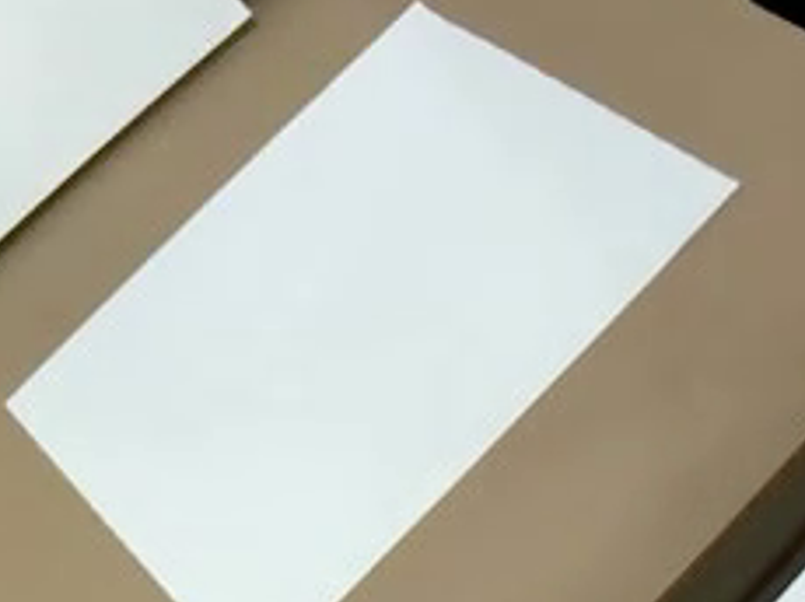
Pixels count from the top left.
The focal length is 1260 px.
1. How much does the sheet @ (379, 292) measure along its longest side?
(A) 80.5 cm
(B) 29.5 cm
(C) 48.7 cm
B
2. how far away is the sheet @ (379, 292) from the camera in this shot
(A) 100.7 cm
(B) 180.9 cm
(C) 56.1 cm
C
